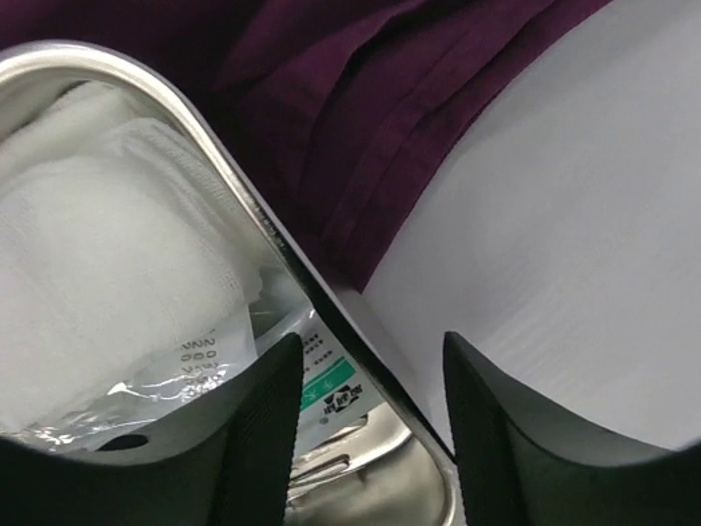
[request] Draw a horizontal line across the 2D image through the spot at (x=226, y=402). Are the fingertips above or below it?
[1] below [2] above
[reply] 2
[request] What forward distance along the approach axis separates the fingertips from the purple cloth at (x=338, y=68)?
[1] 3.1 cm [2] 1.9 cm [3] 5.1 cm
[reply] 3
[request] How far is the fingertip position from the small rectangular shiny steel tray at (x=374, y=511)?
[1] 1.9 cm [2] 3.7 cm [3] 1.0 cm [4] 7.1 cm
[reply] 4
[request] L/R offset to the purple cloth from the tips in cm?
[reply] Left by 0.9 cm.
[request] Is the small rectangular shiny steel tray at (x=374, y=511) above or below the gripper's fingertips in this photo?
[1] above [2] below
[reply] 2
